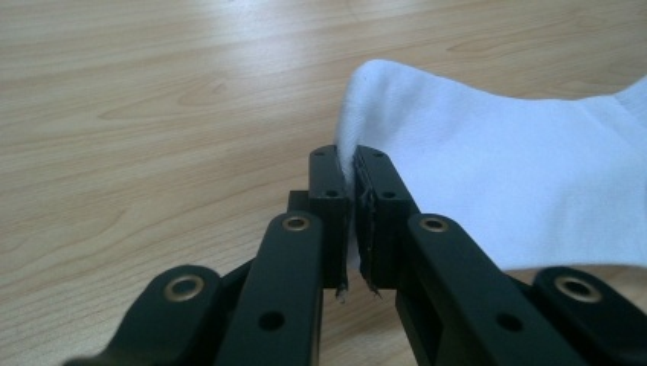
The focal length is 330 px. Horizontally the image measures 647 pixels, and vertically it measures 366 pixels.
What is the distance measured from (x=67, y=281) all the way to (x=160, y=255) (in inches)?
1.33

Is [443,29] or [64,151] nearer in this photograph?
[64,151]

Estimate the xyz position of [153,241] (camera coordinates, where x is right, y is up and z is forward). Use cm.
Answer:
(-7.1, -2.4, 13.7)

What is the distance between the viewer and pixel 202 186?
152mm

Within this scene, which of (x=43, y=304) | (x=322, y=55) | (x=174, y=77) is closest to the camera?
(x=43, y=304)

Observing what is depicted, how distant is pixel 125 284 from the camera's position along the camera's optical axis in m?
0.127

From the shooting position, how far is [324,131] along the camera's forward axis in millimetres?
177

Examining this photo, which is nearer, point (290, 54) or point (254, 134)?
point (254, 134)

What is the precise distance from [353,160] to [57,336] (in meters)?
0.121

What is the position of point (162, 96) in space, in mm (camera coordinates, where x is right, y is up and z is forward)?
(-88, 47, 180)

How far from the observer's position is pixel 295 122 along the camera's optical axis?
0.586ft

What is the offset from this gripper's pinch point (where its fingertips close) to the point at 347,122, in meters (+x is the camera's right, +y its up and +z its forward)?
(-0.001, 0.024, 0.010)

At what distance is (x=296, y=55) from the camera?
21.0 cm

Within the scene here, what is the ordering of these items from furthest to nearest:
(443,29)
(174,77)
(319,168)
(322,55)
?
1. (443,29)
2. (322,55)
3. (174,77)
4. (319,168)

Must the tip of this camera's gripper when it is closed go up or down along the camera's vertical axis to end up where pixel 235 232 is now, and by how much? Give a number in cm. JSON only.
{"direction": "down", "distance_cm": 1.9}

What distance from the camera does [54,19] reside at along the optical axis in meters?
0.207

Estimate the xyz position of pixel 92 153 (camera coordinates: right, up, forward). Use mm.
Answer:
(-111, 14, 157)

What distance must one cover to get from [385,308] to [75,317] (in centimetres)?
11.5

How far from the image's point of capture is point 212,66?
19.7 centimetres

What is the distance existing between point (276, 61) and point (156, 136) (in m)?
0.085

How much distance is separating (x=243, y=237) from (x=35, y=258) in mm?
80

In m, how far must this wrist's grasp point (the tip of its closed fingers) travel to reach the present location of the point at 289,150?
0.066

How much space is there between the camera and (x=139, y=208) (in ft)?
0.473

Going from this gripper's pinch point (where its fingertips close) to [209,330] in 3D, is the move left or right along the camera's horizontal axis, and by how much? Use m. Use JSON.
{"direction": "left", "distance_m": 0.029}

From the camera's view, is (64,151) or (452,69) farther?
(452,69)

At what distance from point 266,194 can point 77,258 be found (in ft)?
0.259

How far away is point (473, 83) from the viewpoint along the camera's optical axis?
0.210 metres
